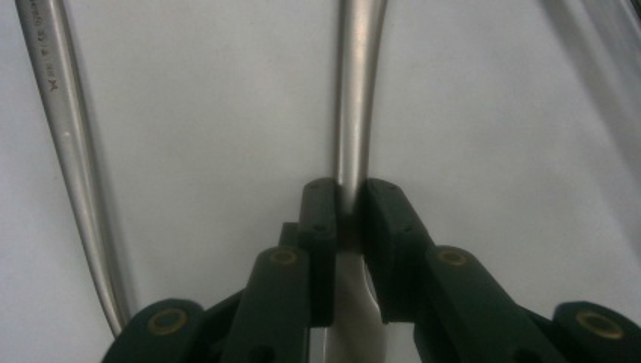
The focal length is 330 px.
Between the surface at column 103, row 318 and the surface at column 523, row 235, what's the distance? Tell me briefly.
About 14.7 centimeters, straight-line.
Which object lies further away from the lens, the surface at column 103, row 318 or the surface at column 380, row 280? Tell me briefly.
Farther: the surface at column 103, row 318
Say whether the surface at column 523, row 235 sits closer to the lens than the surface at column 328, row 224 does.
no
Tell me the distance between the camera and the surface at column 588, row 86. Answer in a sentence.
I'd say 10.7 centimeters.
